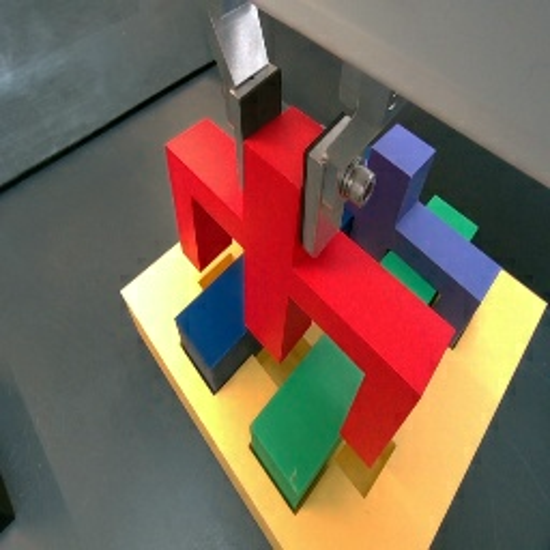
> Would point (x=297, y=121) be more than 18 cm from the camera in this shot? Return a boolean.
False
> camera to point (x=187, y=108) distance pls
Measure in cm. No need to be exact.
About 45 cm.
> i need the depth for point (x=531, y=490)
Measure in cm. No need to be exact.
I'd say 24 cm.
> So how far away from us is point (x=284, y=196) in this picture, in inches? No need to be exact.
I'd say 5 in.
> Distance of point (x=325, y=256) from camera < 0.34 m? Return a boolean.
True
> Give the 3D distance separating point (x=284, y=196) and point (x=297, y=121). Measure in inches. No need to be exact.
My estimate is 1 in.
